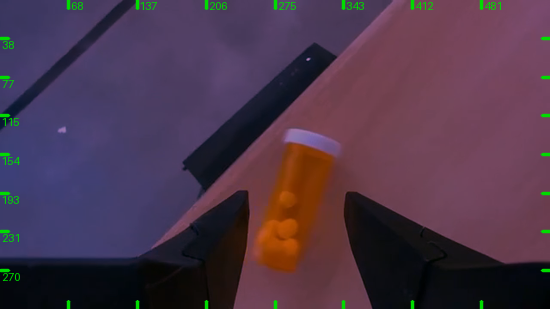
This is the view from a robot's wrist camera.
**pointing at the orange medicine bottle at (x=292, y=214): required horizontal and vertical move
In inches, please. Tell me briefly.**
0.1 inches to the left and 0.6 inches down, roughly.

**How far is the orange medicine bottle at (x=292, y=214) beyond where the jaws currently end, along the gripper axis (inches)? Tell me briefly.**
0.7 inches in the pointing direction.

